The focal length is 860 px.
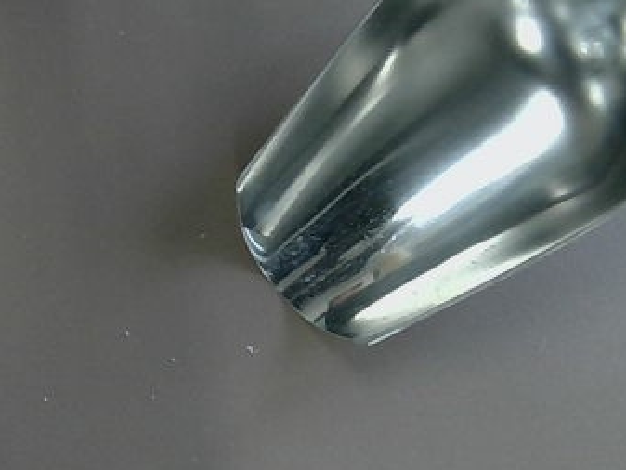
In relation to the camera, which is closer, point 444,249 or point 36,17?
point 444,249

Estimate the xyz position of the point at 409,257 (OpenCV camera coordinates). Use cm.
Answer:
(3.2, 0.7, 28.6)

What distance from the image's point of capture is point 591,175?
0.281 meters

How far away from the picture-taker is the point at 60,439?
0.298 metres

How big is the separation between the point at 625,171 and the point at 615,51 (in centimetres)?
3.8

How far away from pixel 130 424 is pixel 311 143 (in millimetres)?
117

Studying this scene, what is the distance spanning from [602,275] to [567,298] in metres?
0.014

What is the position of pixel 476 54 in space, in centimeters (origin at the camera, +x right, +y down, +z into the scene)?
(5.1, -5.7, 27.7)

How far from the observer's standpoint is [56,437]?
0.298m

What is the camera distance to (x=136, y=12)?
305 millimetres

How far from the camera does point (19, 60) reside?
30.4 centimetres

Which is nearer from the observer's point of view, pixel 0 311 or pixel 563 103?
pixel 563 103

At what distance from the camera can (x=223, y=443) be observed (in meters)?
0.298

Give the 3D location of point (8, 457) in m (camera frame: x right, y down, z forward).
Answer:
(-0.109, 0.079, 0.298)

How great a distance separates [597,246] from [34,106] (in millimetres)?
203

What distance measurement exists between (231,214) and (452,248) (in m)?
0.078

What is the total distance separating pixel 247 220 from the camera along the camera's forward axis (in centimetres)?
29.2

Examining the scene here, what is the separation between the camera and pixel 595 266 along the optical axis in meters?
0.302

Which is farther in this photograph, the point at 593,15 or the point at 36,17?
the point at 36,17

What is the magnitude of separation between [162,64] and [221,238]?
65 mm

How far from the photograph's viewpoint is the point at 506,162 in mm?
280
